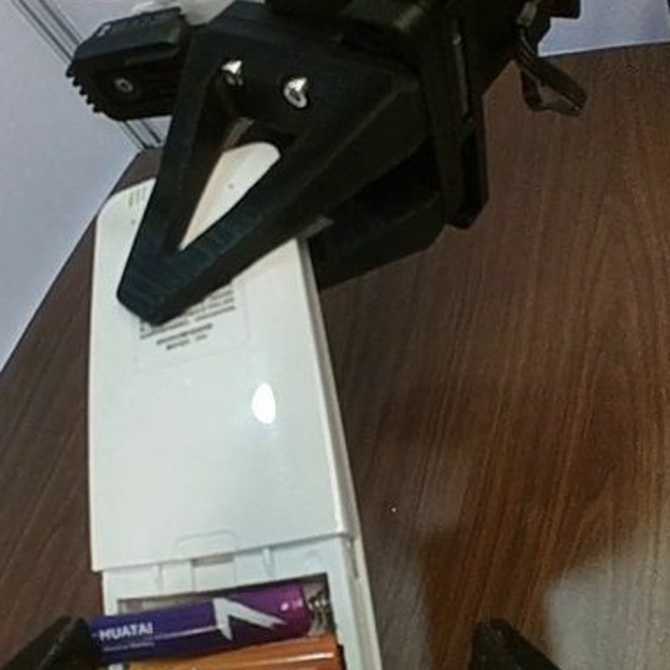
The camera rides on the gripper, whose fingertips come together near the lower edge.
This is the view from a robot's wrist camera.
Seen from the camera, the purple battery @ (265, 614) lies at a depth of 9.7 cm.
From the current fingertip position, the orange battery @ (297, 663) is reached by moving 0.3 cm to the right, 0.2 cm down and 0.1 cm back.
In the plane at right angles to the fingers, the tool must move to align with the purple battery @ (265, 614) by 0.3 cm to the left and 0.4 cm up.
